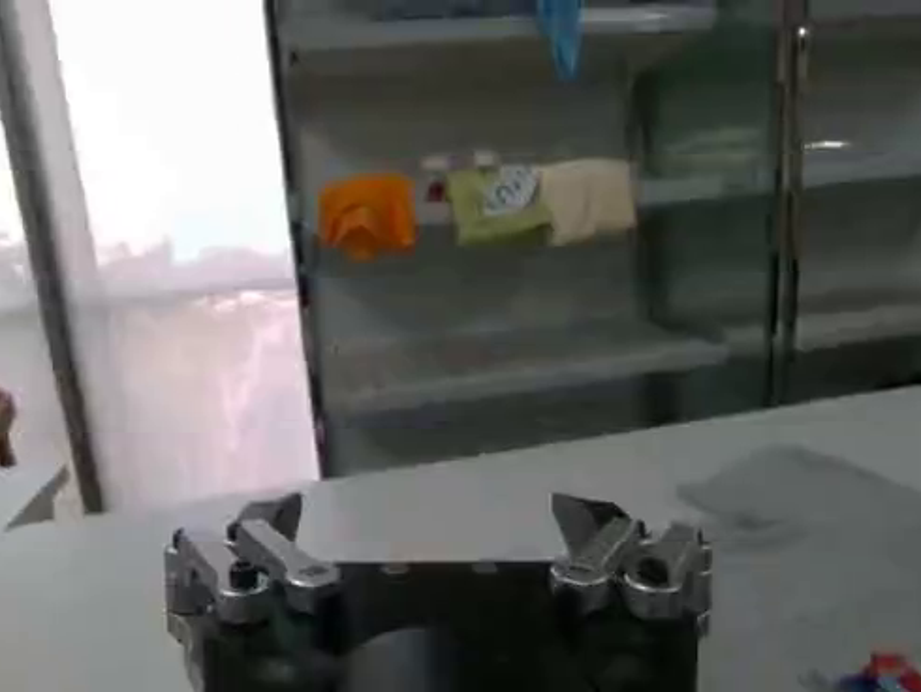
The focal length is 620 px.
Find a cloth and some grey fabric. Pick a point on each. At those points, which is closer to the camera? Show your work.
Cloth: at (587, 188), depth ~ 124.6 cm
Grey fabric: at (850, 555), depth ~ 48.1 cm
Compare the depths: 48.1 < 124.6
Closer: grey fabric
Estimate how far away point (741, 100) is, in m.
1.260
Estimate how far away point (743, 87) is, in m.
1.248
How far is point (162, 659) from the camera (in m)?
0.442
